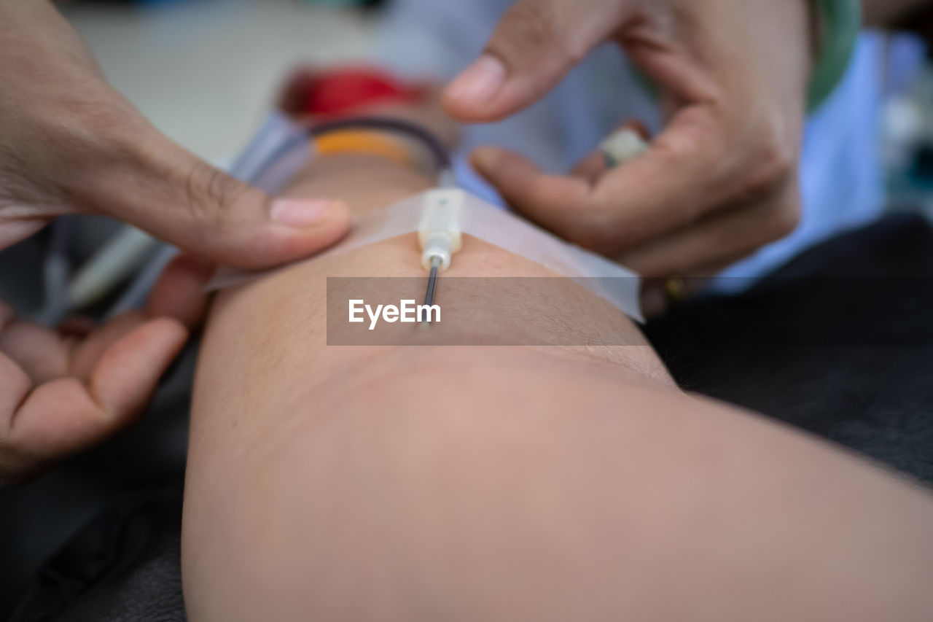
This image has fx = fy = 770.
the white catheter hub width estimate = 1 centimetre
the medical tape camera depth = 18 centimetres
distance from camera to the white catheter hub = 17 centimetres
